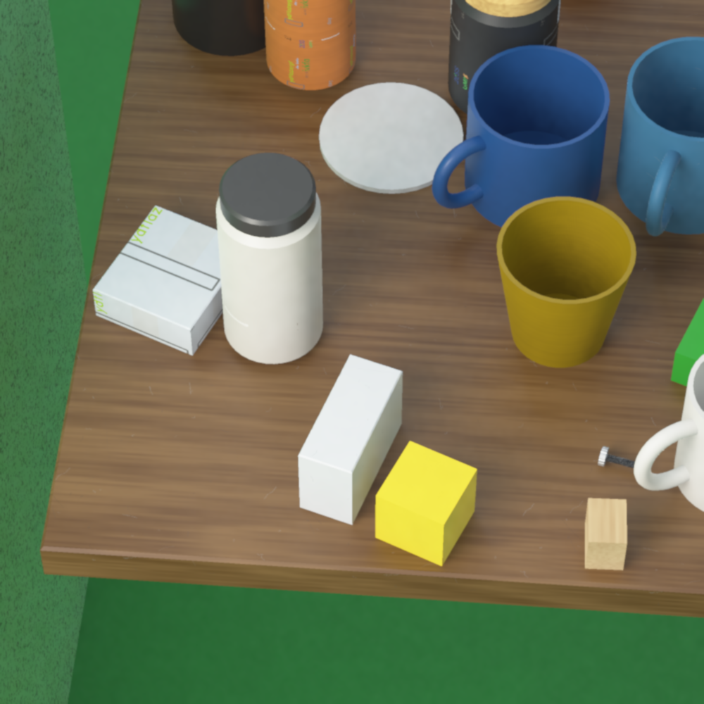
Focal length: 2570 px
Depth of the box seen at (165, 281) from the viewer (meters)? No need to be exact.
1.6 metres
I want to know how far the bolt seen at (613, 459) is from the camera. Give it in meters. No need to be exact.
1.6 metres
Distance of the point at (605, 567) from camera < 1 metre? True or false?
false
